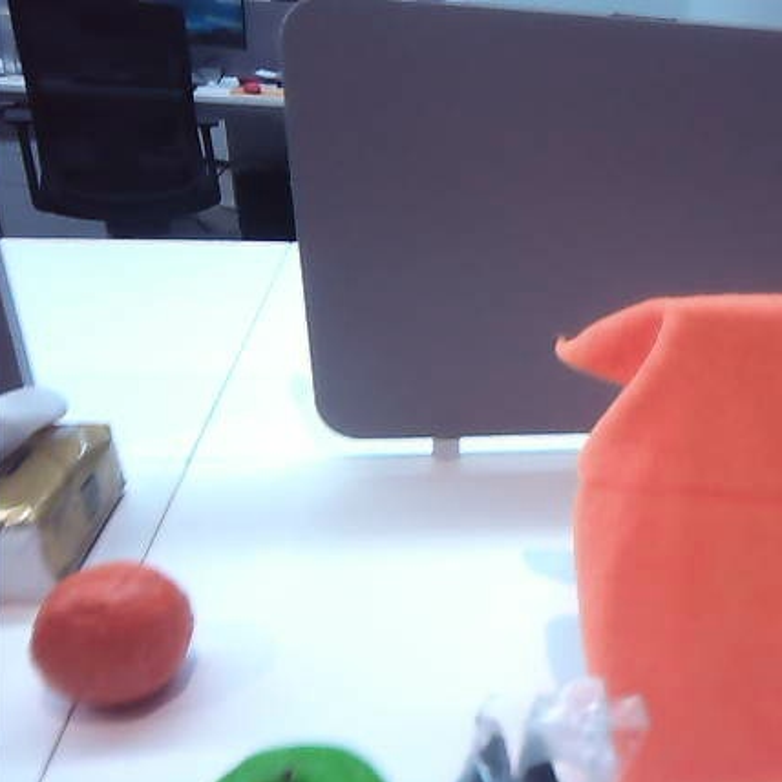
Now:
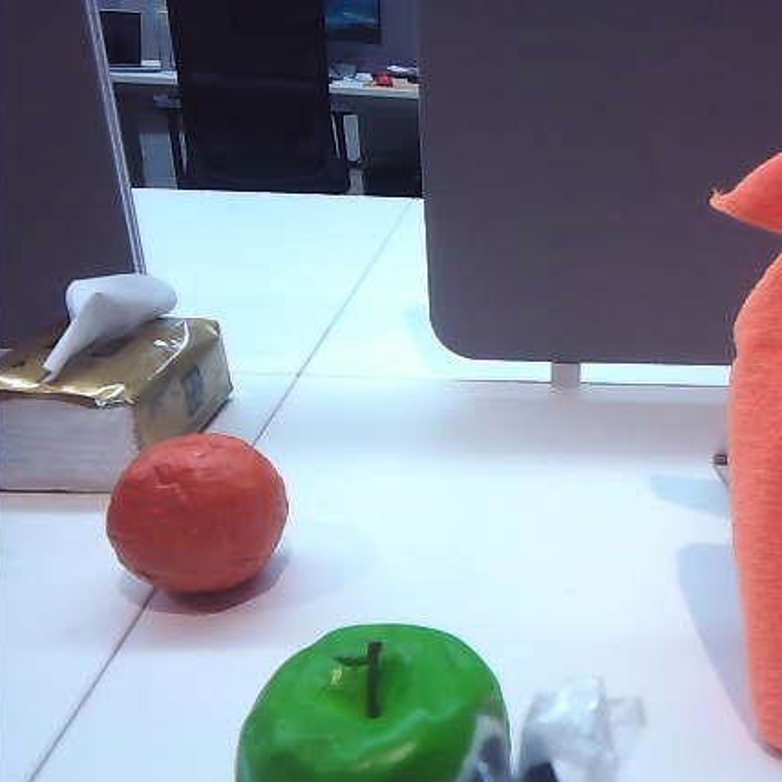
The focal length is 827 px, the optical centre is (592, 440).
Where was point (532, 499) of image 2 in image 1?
[418, 582]
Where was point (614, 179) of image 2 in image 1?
[482, 281]
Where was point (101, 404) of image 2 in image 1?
[9, 527]
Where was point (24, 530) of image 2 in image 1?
out of view
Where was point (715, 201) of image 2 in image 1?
[559, 349]
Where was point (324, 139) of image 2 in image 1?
[190, 153]
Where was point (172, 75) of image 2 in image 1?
[19, 82]
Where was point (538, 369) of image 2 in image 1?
[419, 444]
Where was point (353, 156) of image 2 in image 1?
[222, 157]
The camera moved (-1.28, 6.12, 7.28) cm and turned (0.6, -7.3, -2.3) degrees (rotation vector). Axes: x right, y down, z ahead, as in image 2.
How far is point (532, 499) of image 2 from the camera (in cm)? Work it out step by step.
In image 1: (418, 582)
Lens distortion: small
With the camera's turn undone = (418, 582) rotated by (-0.6, 7.3, 2.3) degrees = (520, 583)
Disparity in y = 583 - 499 = 84 px
Pixels from centre = 583 - 440 = 143 px
Depth = (focal length * move down - pixels from centre * move ahead) / disparity = (827 * 6.12 - 143 * 7.28) / 84 = (5061.24 - 1041.04) / 84 = 4020.2 / 84 = 47.9 cm
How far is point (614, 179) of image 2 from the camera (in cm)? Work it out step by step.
In image 1: (482, 281)
Lens distortion: small
With the camera's turn undone = (482, 281) rotated by (-0.6, 7.3, 2.3) degrees = (594, 289)
Disparity in y = 289 - 179 = 110 px
Pixels from centre = 289 - 440 = -151 px
Depth = (focal length * move down - pixels from centre * move ahead) / disparity = (827 * 6.12 - (-151) * 7.28) / 110 = (5061.24 - (-1099.28)) / 110 = 6160.52 / 110 = 56.0 cm
